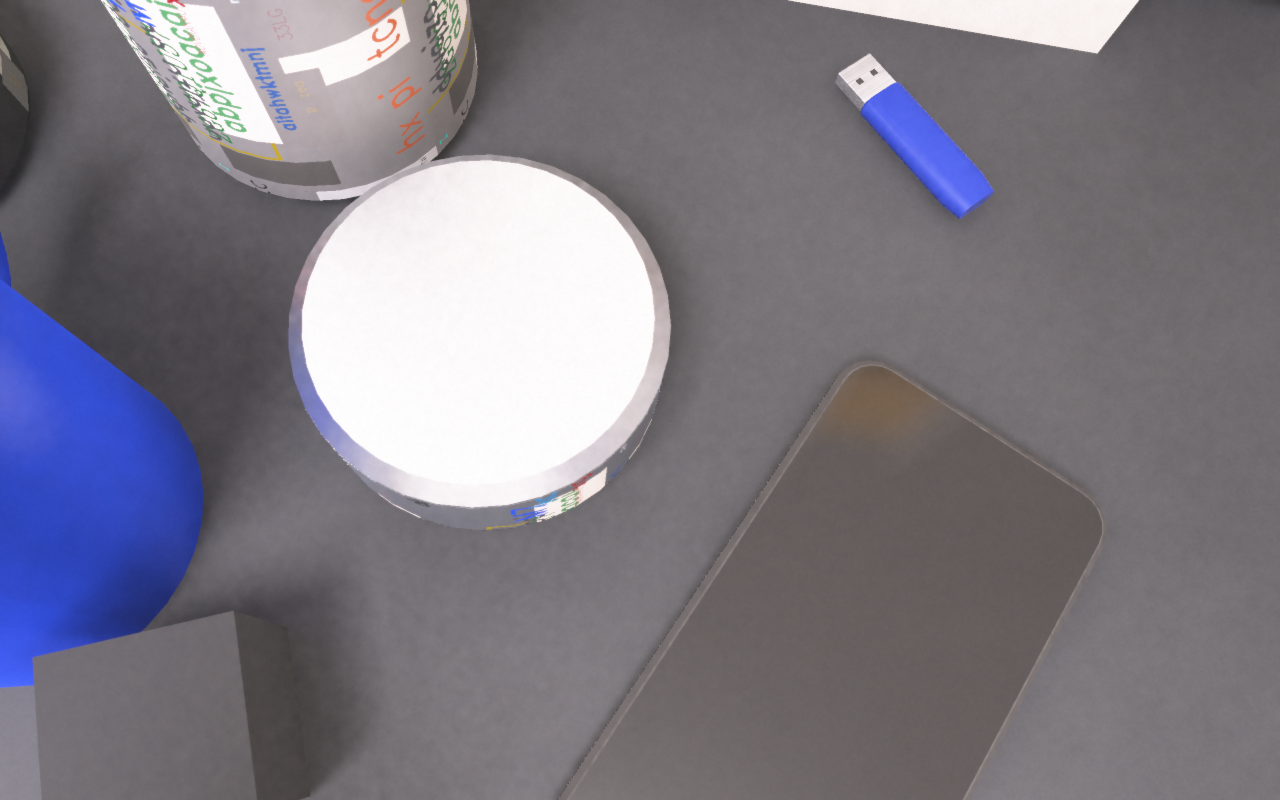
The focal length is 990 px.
Q1. Which is closer: the plug at (915, 137), the can at (481, 340)?
A1. The can.

Q2. How far does point (305, 143) lie from the point of view of this shot? Use cm.
A2. 23.2 centimeters.

Q3. Guess how far point (158, 475) is from the lens. Use cm.
A3. 21.2 centimeters.

Q4. For this image, determine the depth of point (1056, 354). Use cm.
A4. 26.2 centimeters.

